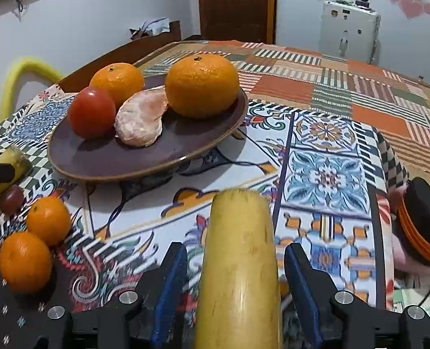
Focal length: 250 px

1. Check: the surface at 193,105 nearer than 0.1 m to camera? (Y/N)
N
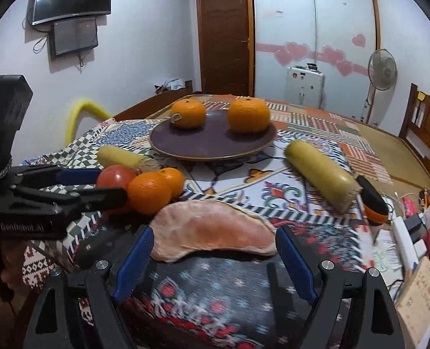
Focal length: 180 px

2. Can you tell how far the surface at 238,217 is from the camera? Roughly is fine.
Roughly 0.13 m
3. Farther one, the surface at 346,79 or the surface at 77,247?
The surface at 346,79
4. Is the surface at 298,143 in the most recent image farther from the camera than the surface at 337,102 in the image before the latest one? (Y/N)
N
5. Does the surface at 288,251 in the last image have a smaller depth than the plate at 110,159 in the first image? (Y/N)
Y
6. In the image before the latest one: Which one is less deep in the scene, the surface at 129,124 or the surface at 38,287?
The surface at 38,287
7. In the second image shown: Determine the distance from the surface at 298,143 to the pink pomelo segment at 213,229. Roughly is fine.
Roughly 0.15 m
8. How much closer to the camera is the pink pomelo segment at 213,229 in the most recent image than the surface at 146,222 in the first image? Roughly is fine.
0.03 m
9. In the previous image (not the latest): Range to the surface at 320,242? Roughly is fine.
Roughly 0.14 m
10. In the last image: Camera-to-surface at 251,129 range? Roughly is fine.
Roughly 0.25 m
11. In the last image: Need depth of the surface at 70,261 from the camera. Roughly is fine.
Roughly 0.12 m
